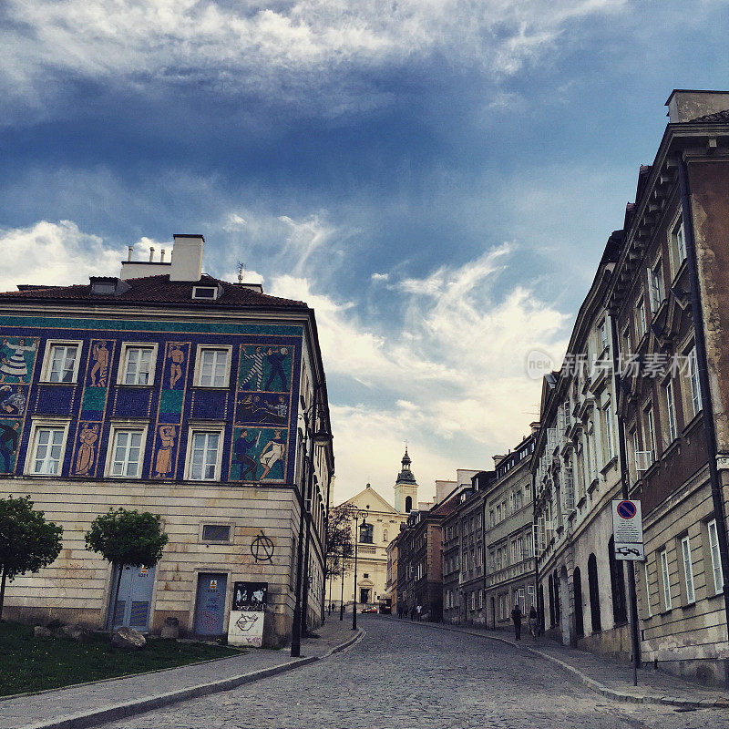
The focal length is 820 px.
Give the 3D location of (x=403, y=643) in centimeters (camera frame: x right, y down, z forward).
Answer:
(154, 1113, 3259)

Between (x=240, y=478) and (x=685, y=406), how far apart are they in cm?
1814

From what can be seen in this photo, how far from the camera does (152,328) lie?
34.1 metres

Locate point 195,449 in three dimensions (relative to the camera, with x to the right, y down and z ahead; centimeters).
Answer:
(-665, 335, 3219)

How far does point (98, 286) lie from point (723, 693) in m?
29.3

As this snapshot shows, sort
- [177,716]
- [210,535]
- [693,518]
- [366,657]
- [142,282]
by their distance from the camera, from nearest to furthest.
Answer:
[177,716] < [693,518] < [366,657] < [210,535] < [142,282]

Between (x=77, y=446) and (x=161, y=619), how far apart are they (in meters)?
7.58

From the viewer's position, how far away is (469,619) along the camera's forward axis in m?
63.3

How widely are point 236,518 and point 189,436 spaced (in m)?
3.87

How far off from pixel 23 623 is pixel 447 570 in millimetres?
50865

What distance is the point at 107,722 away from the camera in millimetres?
10086

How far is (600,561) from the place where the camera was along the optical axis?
1085 inches

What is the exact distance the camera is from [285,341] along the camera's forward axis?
33.8 metres

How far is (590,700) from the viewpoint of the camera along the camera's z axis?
14.4 metres

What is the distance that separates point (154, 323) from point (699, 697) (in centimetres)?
2614

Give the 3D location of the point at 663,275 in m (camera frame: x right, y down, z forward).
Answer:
(7.45, -2.21, 20.36)

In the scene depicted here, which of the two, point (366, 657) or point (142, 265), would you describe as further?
point (142, 265)

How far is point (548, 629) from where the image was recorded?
42.8 metres

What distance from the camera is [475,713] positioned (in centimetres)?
1177

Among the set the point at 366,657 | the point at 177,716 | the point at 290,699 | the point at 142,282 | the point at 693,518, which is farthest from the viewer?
the point at 142,282

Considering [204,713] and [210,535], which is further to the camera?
[210,535]

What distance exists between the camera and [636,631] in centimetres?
2091

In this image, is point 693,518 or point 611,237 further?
point 611,237
